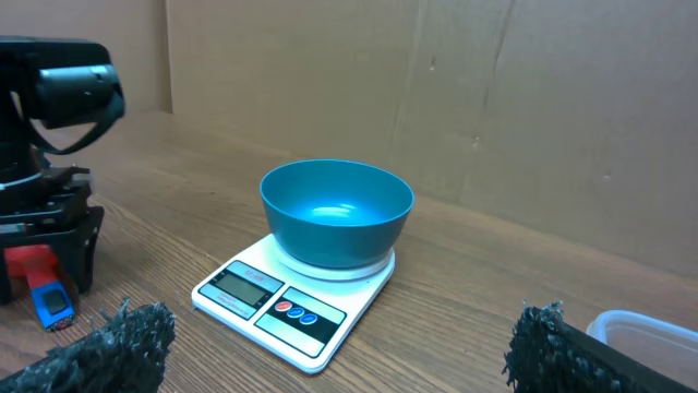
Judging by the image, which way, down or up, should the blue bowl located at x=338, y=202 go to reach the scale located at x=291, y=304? down
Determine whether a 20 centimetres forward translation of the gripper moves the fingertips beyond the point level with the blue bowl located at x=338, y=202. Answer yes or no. No.
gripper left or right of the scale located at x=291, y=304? right
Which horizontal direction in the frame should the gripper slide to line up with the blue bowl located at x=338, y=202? left
